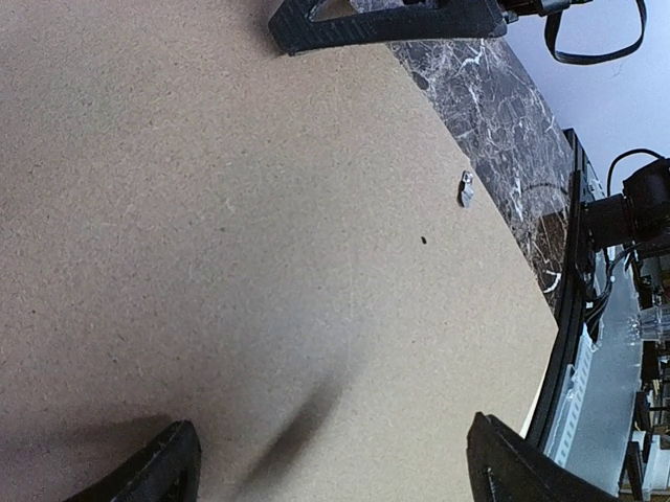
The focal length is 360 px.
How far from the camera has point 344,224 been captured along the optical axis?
0.485 ft

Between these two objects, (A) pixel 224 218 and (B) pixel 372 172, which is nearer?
(A) pixel 224 218

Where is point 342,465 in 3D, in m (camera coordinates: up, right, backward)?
(-0.087, 0.007, -0.128)

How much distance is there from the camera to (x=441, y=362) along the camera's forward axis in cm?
16.7

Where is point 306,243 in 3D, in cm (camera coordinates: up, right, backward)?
(0.3, -0.7, -13.6)

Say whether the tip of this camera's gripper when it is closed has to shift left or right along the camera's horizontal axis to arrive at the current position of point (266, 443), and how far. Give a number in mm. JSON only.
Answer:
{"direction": "left", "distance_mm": 23}

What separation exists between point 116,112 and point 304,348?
10.8 centimetres

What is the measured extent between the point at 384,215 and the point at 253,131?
0.225 feet

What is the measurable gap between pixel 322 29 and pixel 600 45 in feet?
1.68

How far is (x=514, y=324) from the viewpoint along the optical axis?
21.2 centimetres

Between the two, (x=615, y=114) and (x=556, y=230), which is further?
(x=615, y=114)

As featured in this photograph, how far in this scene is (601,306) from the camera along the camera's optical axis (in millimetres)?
368

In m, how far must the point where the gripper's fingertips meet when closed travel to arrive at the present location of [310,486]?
0.05

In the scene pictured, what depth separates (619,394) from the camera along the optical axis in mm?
436

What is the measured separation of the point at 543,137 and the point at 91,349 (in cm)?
48.0

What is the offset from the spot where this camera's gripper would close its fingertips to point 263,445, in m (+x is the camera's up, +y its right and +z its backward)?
(-0.013, -0.024, -0.020)

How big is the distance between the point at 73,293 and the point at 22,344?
0.02 metres

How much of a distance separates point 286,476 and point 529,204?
0.31 metres

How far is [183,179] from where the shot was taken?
11.3 centimetres

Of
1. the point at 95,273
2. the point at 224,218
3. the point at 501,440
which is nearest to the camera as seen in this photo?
the point at 501,440

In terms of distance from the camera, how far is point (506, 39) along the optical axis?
1.363ft

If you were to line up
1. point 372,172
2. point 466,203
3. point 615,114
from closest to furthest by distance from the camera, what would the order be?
point 372,172
point 466,203
point 615,114

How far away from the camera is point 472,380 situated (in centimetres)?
18.0

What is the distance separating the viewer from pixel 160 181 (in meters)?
0.11

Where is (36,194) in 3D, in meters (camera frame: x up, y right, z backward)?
(0.018, -0.089, -0.084)

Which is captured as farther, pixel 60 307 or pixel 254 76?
pixel 254 76

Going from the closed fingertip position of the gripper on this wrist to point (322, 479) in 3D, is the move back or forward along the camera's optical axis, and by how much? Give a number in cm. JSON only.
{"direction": "forward", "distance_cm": 3.0}
